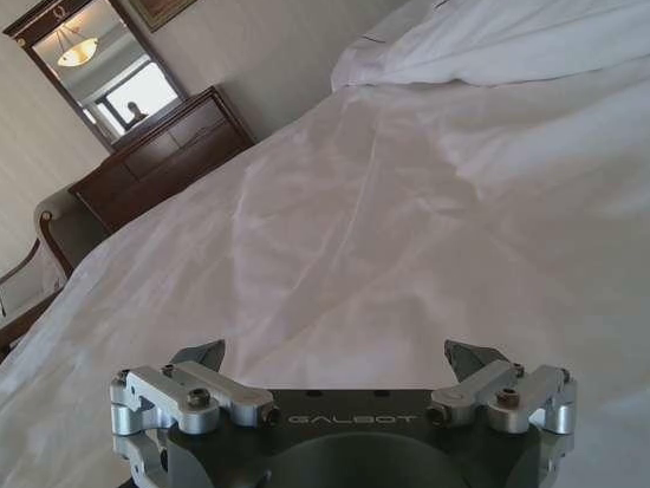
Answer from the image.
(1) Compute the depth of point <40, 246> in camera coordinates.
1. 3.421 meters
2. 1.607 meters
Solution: 1
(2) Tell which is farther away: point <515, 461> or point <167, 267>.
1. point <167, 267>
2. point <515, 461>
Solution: 1
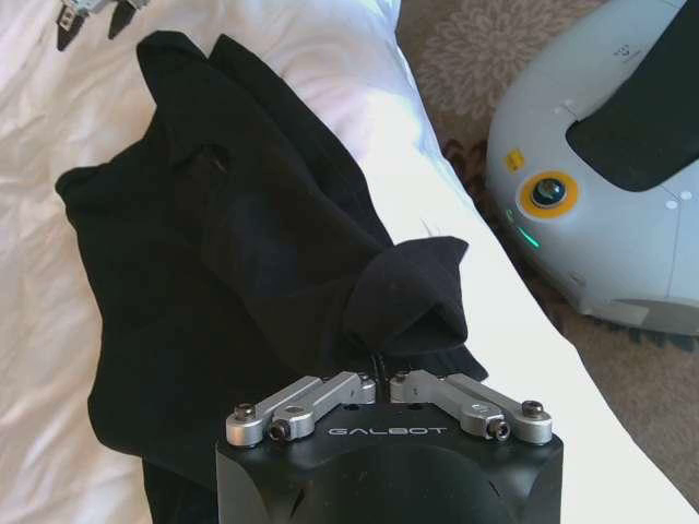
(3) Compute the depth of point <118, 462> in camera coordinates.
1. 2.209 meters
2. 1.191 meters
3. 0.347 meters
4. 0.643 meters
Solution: 3
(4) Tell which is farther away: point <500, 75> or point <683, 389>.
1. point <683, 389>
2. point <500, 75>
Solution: 2
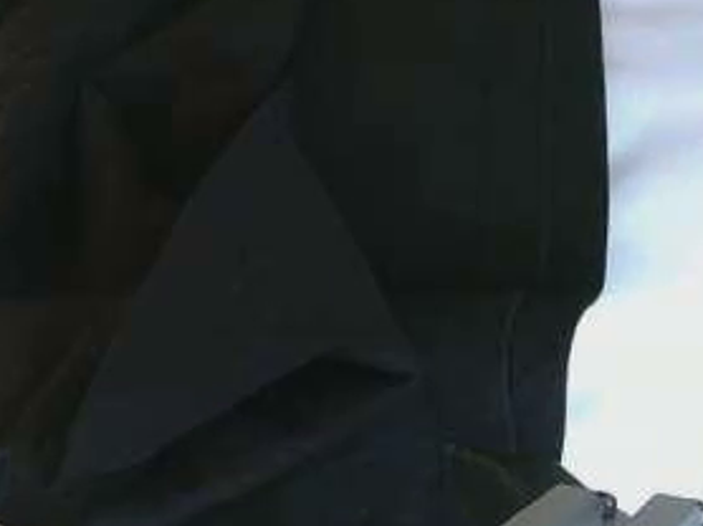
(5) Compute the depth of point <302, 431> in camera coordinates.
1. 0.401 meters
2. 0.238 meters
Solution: 2
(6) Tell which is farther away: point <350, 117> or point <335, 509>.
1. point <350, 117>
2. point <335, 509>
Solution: 1
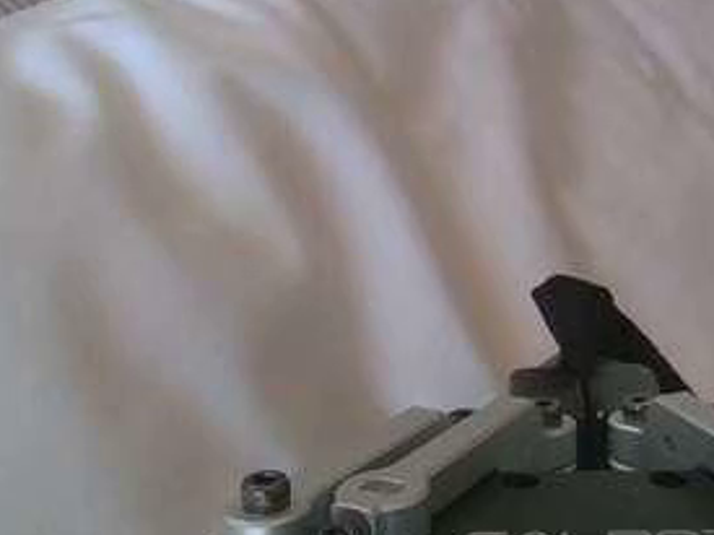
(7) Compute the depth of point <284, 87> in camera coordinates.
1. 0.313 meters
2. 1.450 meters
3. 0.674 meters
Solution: 1
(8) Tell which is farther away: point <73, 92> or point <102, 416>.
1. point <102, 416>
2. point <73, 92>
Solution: 2
